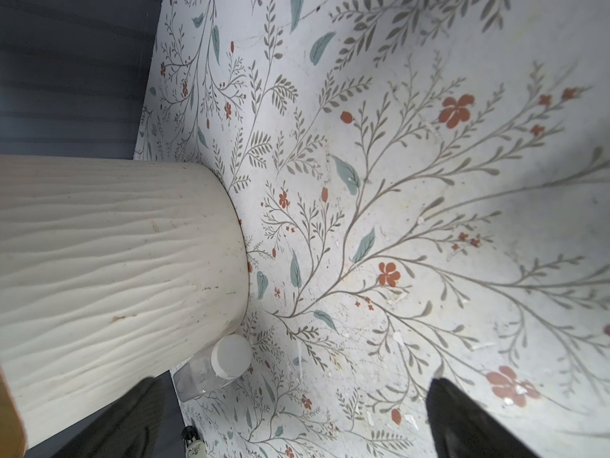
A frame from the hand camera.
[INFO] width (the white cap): 0.041 m
